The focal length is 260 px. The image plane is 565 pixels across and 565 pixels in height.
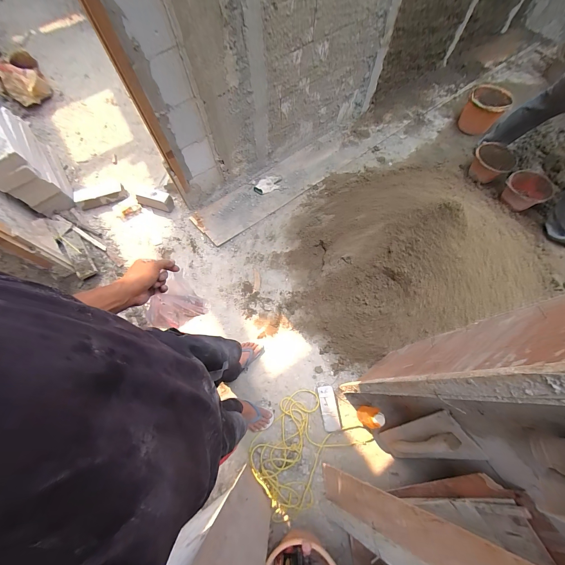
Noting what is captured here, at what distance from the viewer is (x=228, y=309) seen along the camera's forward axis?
151.3 cm

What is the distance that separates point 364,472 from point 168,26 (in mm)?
2030

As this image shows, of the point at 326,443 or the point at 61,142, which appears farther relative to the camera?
the point at 61,142

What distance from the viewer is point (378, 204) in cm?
147.9

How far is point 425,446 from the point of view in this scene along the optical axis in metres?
0.949

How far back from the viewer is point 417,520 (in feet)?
2.617

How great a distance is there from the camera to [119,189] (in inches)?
73.53

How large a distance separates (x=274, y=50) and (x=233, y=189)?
790mm

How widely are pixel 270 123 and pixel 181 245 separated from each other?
963 mm

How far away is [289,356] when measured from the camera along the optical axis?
1402 mm

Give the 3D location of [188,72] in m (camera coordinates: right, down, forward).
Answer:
(-0.428, -0.963, 1.196)

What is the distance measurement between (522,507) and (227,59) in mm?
1948

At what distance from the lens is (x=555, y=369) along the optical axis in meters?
0.245

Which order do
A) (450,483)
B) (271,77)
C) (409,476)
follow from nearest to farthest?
(450,483), (409,476), (271,77)

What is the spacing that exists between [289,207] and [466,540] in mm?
1670

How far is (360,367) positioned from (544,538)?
2.473 ft

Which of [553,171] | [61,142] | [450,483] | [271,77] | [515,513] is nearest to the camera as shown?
[515,513]

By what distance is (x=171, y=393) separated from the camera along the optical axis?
0.310 metres

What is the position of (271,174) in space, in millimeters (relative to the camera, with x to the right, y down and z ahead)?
(-80, -775, 1865)

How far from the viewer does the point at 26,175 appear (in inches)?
59.78

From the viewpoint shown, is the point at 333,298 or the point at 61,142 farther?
the point at 61,142

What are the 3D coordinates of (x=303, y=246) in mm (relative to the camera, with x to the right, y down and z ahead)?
(134, -222, 1634)
